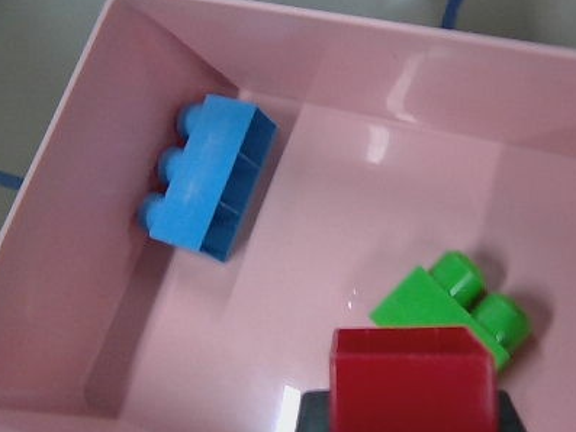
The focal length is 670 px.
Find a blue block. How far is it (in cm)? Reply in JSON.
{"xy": [212, 176], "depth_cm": 40.2}
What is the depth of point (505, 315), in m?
0.335
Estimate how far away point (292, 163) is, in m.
0.427
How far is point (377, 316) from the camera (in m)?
0.347
